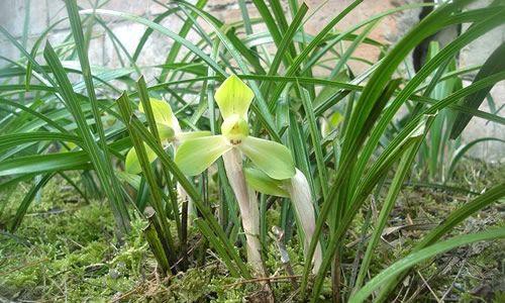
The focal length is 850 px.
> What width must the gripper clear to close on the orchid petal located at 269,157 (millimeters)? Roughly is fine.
14
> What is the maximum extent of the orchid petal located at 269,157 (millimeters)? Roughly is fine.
28
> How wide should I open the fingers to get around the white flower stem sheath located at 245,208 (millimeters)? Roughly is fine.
8
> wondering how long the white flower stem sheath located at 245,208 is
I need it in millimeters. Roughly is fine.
62
